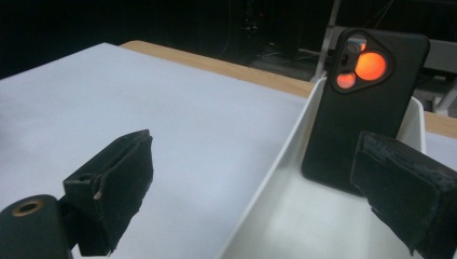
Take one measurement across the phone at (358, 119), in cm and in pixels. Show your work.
True size ≈ 15.6 cm
Endpoints: (336, 186), (388, 31)
Size in pixels = sqrt((388 - 336)^2 + (186 - 31)^2) = 163 px
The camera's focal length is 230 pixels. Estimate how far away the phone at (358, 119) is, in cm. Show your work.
Depth = focal length * true size / size in pixels = 230 * 15.6 / 163 = 22.0 cm
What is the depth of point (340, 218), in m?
0.232
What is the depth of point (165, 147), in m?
0.312
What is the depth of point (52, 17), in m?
1.032
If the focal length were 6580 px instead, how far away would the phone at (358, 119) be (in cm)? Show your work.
Depth = focal length * true size / size in pixels = 6580 * 15.6 / 163 = 629.7 cm
